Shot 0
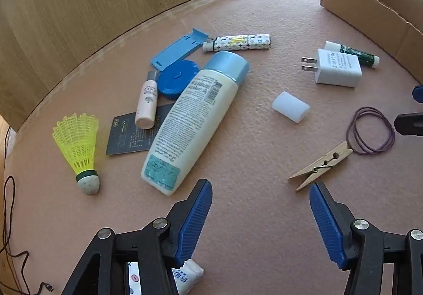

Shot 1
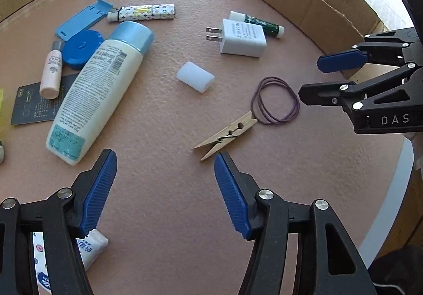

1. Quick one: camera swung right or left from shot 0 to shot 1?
Right
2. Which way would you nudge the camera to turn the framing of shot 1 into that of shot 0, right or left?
Left
